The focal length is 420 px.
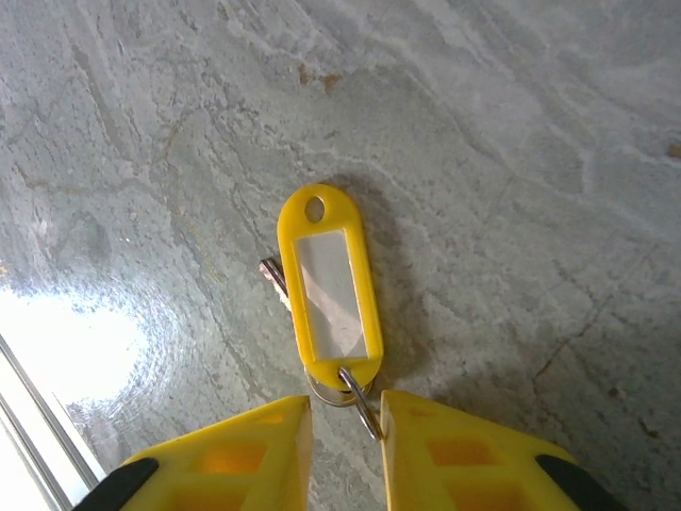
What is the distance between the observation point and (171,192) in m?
0.124

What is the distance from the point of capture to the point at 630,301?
7.0cm

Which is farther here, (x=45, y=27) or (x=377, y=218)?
(x=45, y=27)

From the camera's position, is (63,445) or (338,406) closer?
(338,406)

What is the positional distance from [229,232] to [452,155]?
6.3 centimetres

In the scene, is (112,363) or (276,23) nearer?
(276,23)

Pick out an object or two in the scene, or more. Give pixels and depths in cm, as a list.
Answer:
- yellow key tag (328, 289): 9.9 cm

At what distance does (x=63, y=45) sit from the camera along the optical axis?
5.58 inches

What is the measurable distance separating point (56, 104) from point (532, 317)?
16.9 centimetres

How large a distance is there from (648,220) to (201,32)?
0.367ft

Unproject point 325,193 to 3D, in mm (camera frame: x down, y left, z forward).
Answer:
(-14, 4, 94)

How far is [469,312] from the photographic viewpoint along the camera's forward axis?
0.084 metres

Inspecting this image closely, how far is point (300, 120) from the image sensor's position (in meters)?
0.098

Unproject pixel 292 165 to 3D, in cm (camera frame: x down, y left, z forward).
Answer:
(-2.2, 1.2, 10.1)

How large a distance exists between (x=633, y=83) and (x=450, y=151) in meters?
0.031

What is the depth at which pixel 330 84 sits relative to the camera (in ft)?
0.306

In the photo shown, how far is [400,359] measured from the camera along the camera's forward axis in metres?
0.093

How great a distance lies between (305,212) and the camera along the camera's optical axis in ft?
0.320
